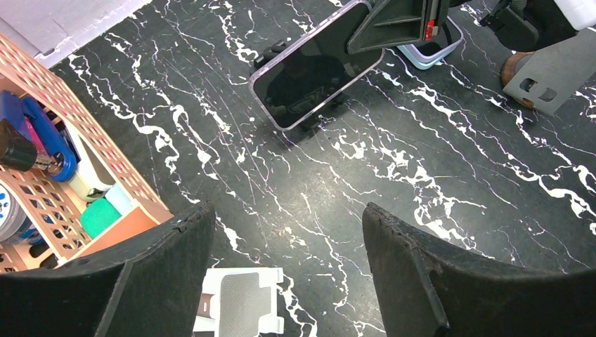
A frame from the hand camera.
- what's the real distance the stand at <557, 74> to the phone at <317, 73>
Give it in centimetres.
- 31.3 centimetres
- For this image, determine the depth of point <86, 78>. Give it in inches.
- 16.7 inches
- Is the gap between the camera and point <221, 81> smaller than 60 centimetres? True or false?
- true
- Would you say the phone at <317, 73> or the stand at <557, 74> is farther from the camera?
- the stand
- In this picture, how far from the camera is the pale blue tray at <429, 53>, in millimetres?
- 410 millimetres
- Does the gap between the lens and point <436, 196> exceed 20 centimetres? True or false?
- true
